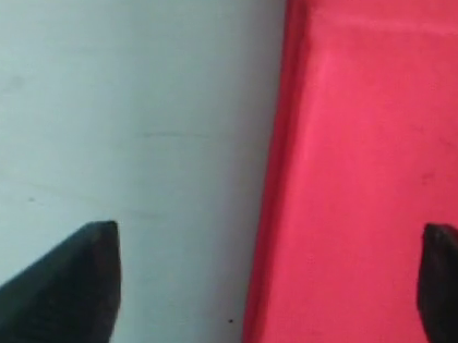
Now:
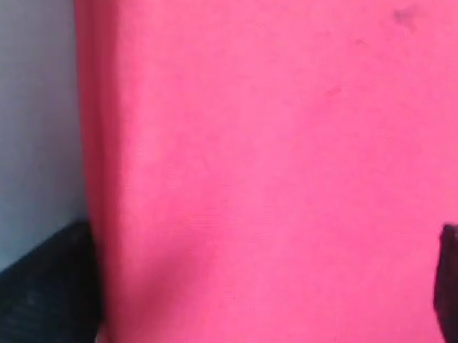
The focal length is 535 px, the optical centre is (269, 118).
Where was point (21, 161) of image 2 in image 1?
[228, 169]
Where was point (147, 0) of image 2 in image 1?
[309, 90]
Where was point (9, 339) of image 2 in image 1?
on the gripper
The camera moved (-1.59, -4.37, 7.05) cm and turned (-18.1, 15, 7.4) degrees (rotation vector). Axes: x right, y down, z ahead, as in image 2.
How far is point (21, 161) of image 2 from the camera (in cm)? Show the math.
In image 1: (228, 169)
Lens distortion: small
Without the rotation = (228, 169) rotated by (18.1, -15, -7.4) degrees = (74, 10)
Disparity in y = 10 - 161 = -151 px
Pixels from centre = 10 - 118 = -108 px
Depth = (focal length * move down - pixels from centre * move ahead) / disparity = (535 * (-4.37) - (-108) * 7.05) / (-151) = (-2337.95 - (-761.4)) / (-151) = -1576.55 / (-151) = 10.4 cm
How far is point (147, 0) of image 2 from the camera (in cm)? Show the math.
In image 1: (309, 90)
Lens distortion: small
Without the rotation = (309, 90) rotated by (18.1, -15, -7.4) degrees = (149, -87)
Disparity in y = -87 - 0 = -87 px
Pixels from centre = -87 - 118 = -205 px
Depth = (focal length * move down - pixels from centre * move ahead) / disparity = (535 * (-4.37) - (-205) * 7.05) / (-87) = (-2337.95 - (-1445.25)) / (-87) = -892.7 / (-87) = 10.3 cm
